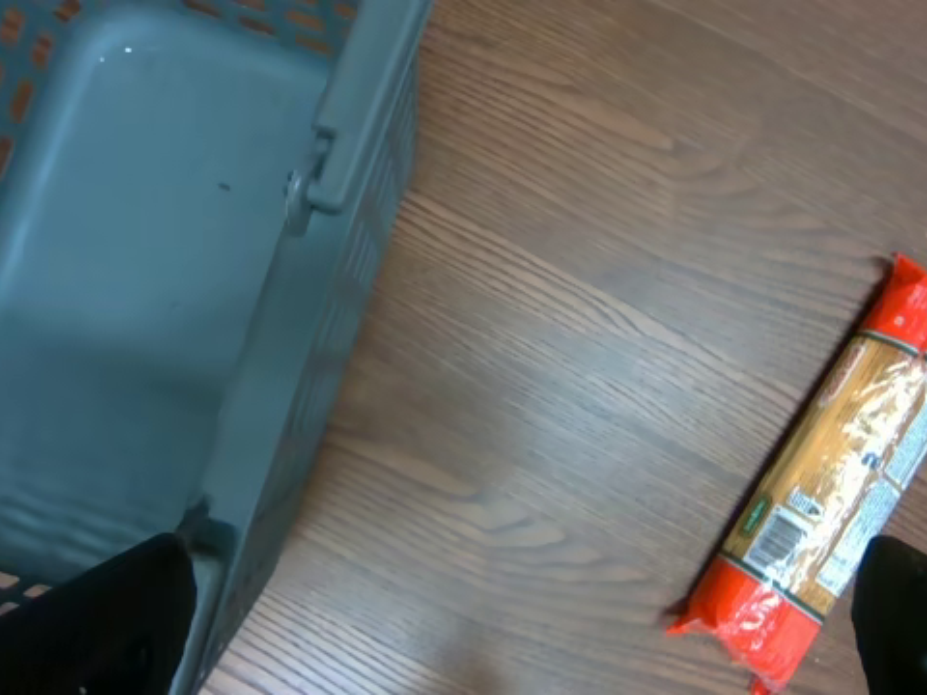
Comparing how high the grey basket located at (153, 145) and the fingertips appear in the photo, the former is higher.
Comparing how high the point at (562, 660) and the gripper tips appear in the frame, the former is lower.
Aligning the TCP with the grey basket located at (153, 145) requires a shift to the left.
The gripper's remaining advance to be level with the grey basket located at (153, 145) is 36.0 centimeters.
